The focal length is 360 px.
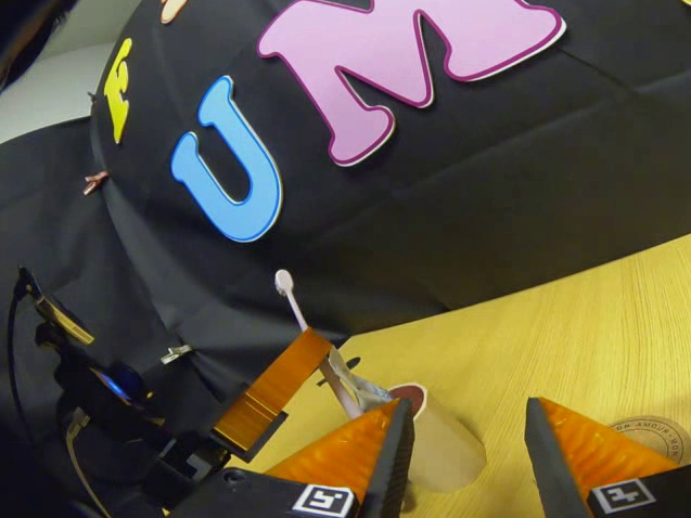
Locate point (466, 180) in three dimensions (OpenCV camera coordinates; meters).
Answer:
(0.152, -0.116, 0.418)

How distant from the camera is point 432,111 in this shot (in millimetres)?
388

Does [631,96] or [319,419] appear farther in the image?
[319,419]

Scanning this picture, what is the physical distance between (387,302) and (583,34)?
22.68 inches

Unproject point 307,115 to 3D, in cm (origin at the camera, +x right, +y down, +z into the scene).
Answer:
(-7.2, -24.3, 49.5)

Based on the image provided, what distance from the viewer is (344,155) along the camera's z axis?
497 millimetres

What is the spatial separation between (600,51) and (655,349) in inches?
13.79

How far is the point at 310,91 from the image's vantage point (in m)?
0.467

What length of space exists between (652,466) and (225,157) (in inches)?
29.28

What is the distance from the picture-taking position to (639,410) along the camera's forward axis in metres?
0.157

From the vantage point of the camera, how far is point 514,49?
0.941 feet

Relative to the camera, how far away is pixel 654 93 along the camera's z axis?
22.0cm

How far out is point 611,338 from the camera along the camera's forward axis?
24.4 cm

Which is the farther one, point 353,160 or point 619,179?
point 353,160

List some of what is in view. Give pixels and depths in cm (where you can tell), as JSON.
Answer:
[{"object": "round printed coaster", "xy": [657, 432], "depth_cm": 12.8}, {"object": "beige cup", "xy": [444, 448]}, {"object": "toothbrush", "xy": [286, 285]}]

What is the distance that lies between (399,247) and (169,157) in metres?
0.637

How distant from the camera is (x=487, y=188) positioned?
0.408m

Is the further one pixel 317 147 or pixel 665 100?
pixel 317 147
